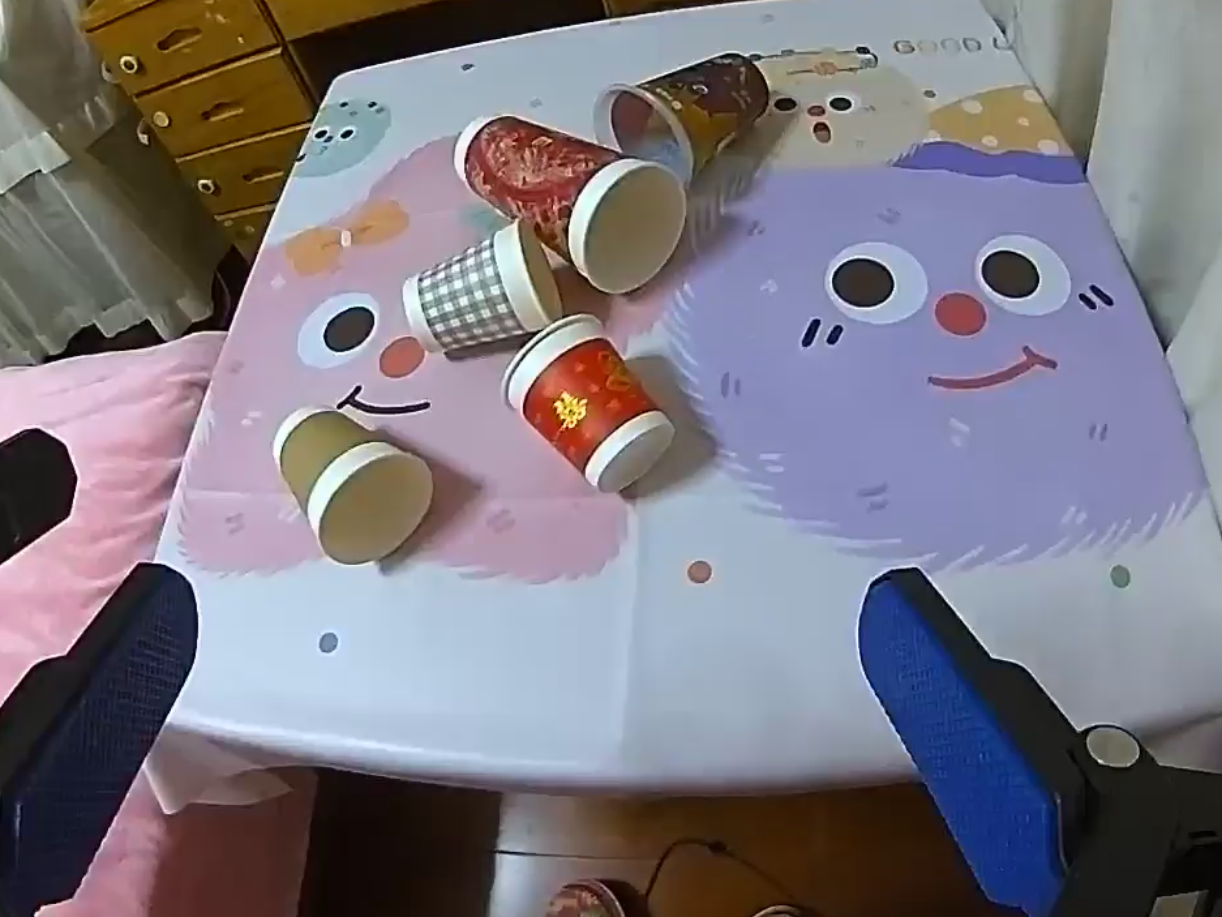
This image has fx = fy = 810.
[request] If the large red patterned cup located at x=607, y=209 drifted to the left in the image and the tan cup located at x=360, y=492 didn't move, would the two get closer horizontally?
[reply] yes
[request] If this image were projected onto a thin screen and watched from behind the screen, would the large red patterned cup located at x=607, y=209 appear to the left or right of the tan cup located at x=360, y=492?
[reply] left
